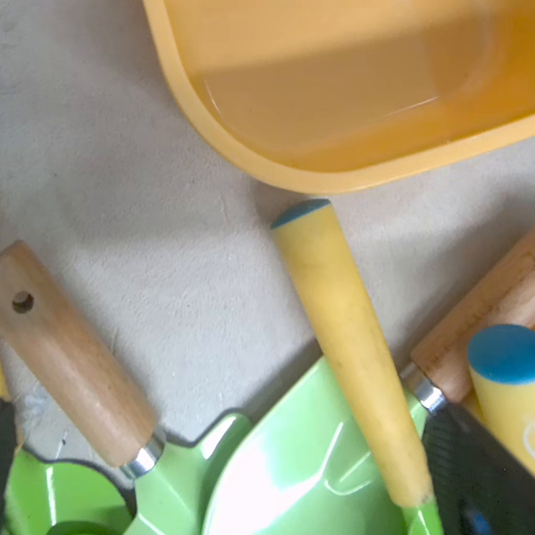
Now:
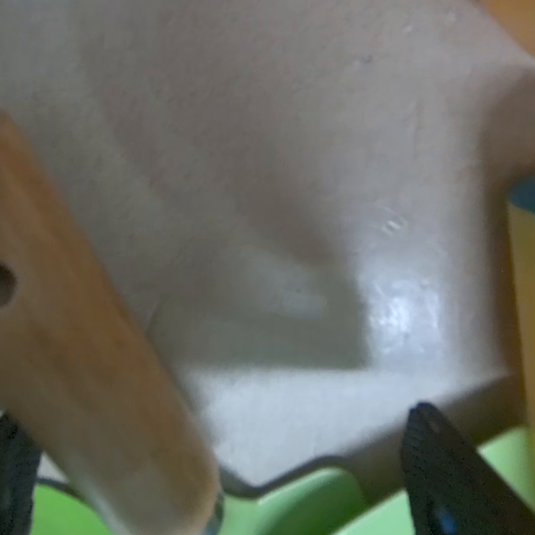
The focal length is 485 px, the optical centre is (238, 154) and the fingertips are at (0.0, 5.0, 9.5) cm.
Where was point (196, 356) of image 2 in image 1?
[142, 357]
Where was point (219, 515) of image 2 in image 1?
[160, 444]
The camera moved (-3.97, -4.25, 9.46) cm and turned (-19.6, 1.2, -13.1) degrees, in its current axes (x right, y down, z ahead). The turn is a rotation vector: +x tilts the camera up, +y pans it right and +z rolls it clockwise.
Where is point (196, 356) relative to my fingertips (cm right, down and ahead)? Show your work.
In image 1: (142, 357)
Lens distortion: small
With the camera's turn undone = (142, 357) rotated by (19.6, -1.2, 13.1) degrees = (116, 156)
Parallax in y = 156 - 356 = -200 px
Pixels from centre = 156 - 154 = 2 px
Depth = (focal length * move down - pixels from centre * move ahead) / parallax = (485 * (-4.25) - 2 * 9.46) / (-200) = (-2061.25 - 18.92) / (-200) = -2080.17 / (-200) = 10.4 cm
Right of the camera ≈ -0.9 cm
Down from the camera ≈ 4.1 cm
From the fingertips = (right, down, depth) - fingertips = (-0.9, 4.1, 10.4) - (0.0, 5.0, 9.5) = (-0.9, -0.9, 0.9) cm
Between the fingers? maybe
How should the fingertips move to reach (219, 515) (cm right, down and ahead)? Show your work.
In image 1: (160, 444)
Lens distortion: small
With the camera's turn undone = (160, 444) rotated by (19.6, -1.2, 13.1) degrees = (121, 230)
Parallax in y = 230 - 515 = -285 px
Pixels from centre = 230 - 154 = 76 px
Depth = (focal length * move down - pixels from centre * move ahead) / parallax = (485 * (-4.25) - 76 * 9.46) / (-285) = (-2061.25 - 718.96) / (-285) = -2780.21 / (-285) = 9.8 cm
Right of the camera ≈ -0.4 cm
Down from the camera ≈ 6.8 cm
From the fingertips = (right, down, depth) - fingertips = (-0.4, 6.8, 9.8) - (0.0, 5.0, 9.5) = (-0.4, 1.8, 0.3) cm
Between the fingers? maybe
